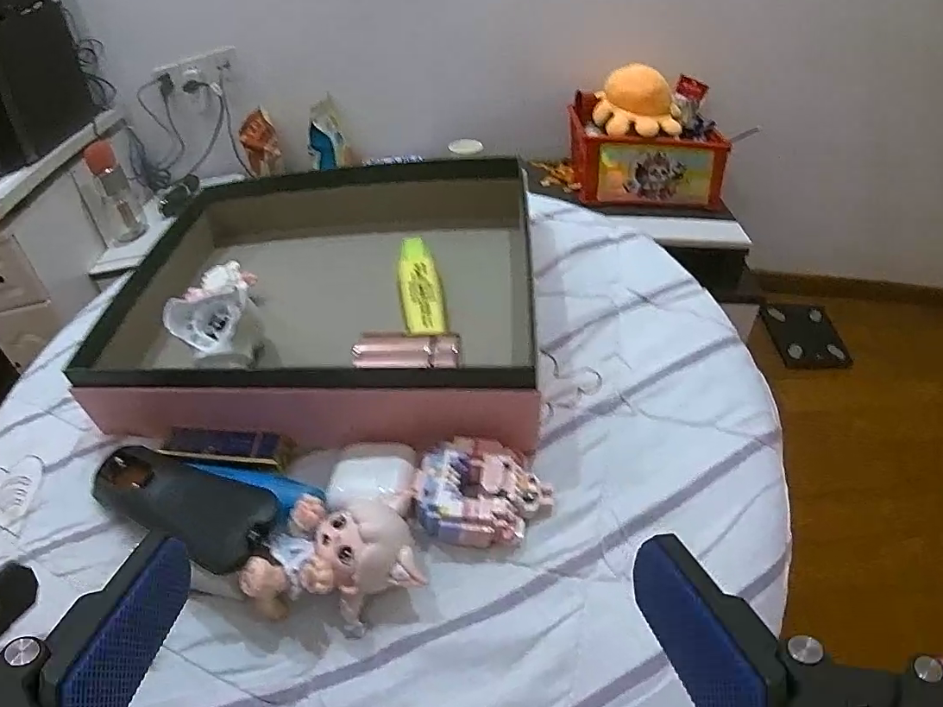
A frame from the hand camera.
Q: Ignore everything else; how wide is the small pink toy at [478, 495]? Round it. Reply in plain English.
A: A gripper closing on the small pink toy at [478, 495] needs an opening of about 6 centimeters.
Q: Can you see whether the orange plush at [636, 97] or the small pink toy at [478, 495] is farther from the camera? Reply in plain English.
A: For the orange plush at [636, 97] versus the small pink toy at [478, 495], the deeper object is the orange plush.
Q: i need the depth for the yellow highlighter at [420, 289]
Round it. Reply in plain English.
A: The range from the camera to the yellow highlighter at [420, 289] is 34 centimeters.
